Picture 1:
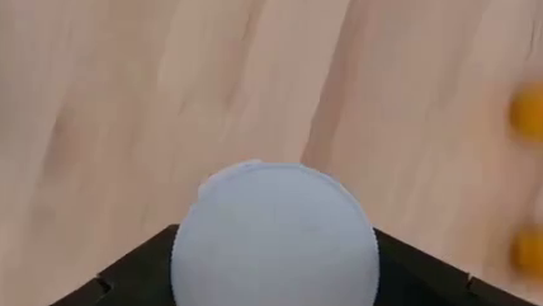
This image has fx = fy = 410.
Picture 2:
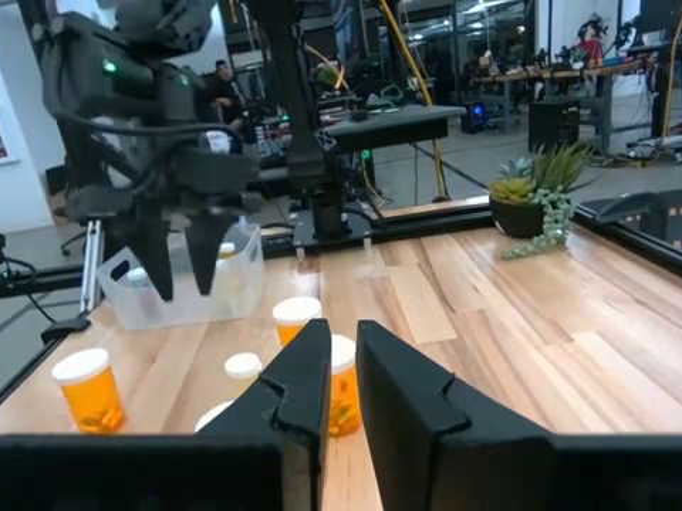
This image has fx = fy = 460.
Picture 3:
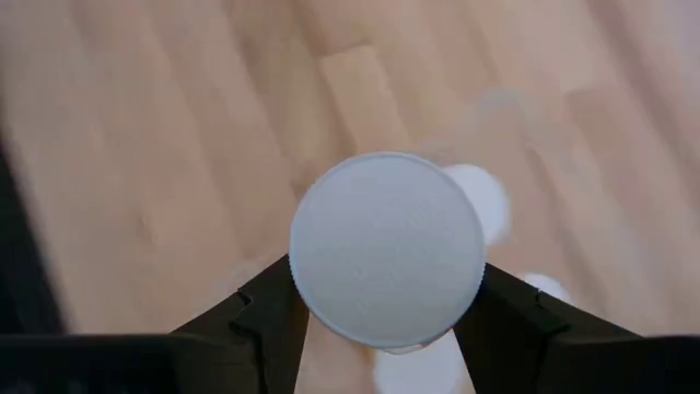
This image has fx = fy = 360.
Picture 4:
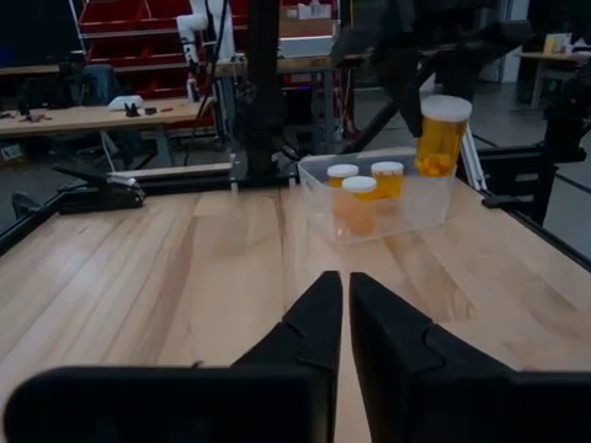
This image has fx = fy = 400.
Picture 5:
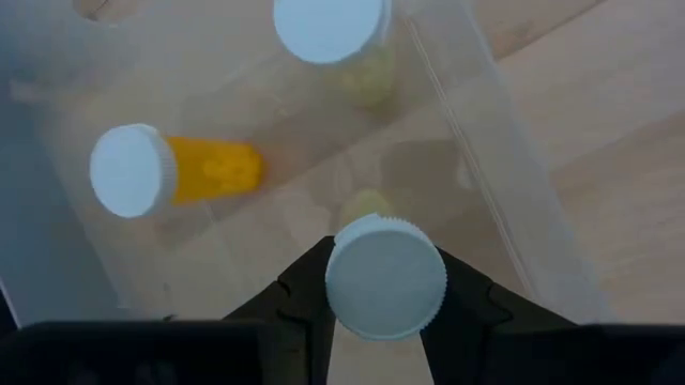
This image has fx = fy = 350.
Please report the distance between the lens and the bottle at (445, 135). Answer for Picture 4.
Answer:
38 cm
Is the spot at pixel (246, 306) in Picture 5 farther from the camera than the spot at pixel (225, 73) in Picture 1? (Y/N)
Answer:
N
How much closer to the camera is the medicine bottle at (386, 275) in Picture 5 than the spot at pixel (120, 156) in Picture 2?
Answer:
63 cm
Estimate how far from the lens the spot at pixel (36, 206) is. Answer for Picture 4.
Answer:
68 cm
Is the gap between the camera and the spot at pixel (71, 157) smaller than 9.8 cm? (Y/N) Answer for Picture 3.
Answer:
N
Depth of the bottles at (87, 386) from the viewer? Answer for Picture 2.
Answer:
36 cm
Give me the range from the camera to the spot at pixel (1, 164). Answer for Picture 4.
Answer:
395 cm
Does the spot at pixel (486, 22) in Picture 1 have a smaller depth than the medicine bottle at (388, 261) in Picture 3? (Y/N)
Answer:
N
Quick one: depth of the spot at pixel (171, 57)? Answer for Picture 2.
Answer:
39 cm
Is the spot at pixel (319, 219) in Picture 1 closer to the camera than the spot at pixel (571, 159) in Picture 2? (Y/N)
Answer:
Y
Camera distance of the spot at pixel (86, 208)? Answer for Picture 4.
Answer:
70 cm
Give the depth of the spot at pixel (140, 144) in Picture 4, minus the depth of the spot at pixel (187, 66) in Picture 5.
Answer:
344 cm
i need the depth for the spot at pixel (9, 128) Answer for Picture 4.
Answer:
223 cm
